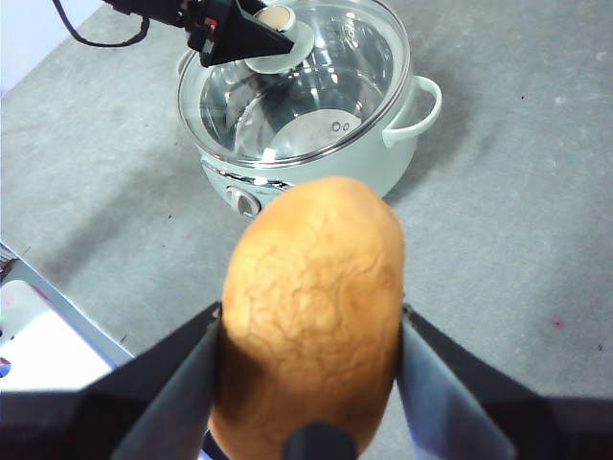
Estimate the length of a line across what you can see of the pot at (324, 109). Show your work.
True span ≈ 23.3 cm
Opposite edges: (204, 171), (409, 51)
Span in the image = √((409 − 204)² + (171 − 51)²) = 238 px
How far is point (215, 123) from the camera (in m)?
0.487
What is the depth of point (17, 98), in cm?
76.5
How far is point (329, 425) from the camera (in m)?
0.083
